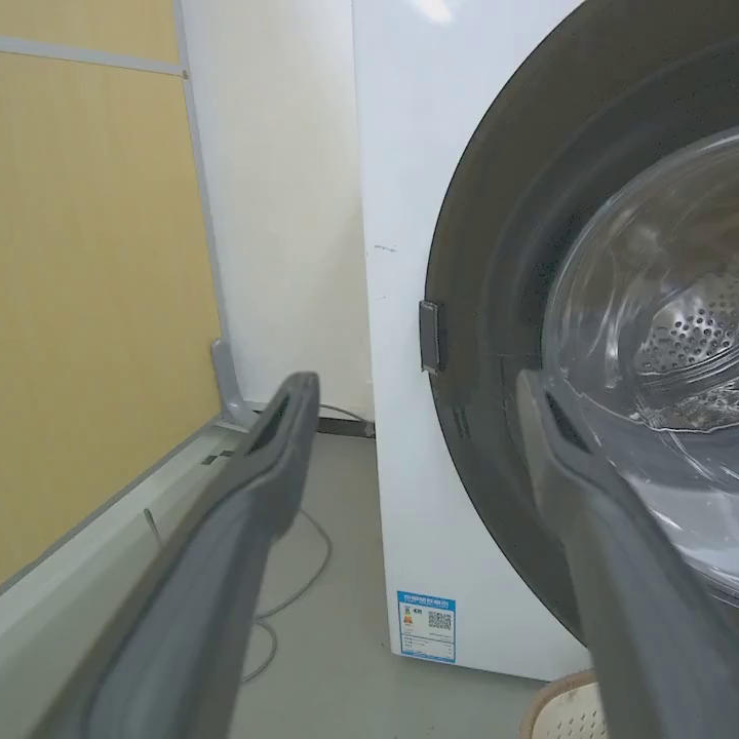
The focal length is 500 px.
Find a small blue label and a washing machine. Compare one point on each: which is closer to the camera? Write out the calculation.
Small blue label: at (425, 614), depth ≈ 57.1 cm
Washing machine: at (726, 203), depth ≈ 36.9 cm
Comparison: 36.9 < 57.1
Answer: washing machine
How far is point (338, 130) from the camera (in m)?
0.889
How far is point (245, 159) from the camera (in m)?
0.944
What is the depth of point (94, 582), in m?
0.769
